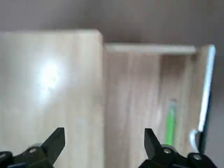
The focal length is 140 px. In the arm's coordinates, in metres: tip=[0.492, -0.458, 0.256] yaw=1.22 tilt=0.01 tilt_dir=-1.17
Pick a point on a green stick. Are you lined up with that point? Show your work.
Green stick: pixel (170, 122)
Where the gripper would land: (110, 98)
Offset right in the picture ~ 0.142 m
Offset up in the picture ~ -0.060 m
Picture right, in the arm's axes = (cos(yaw), sin(yaw)) = (cos(1.22), sin(1.22)) = (0.344, 0.939)
Picture up, in the arm's axes = (-sin(yaw), cos(yaw)) = (-0.939, 0.344)
Move = offset right * picture right + offset up * picture up = 0.142 * (0.344, 0.939) + (-0.060) * (-0.939, 0.344) = (0.105, 0.113) m
Goal = tip + move = (0.492, -0.458) + (0.105, 0.113) = (0.597, -0.345) m
Distance to move = sqrt(0.105**2 + 0.113**2) = 0.154 m
Lined up (within 0.02 m)? 0.154 >= 0.02, so no
